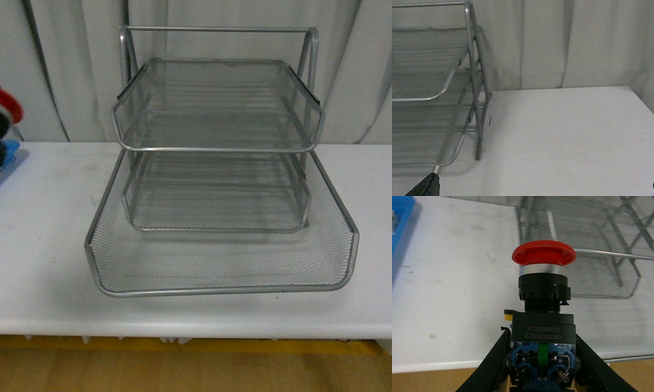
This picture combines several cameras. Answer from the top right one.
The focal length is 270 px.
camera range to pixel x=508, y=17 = 0.64 m
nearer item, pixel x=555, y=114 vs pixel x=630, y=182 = pixel x=630, y=182
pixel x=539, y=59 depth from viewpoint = 0.69 m
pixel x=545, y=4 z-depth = 0.63 m
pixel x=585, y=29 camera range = 0.66 m
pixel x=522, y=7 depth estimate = 0.64 m
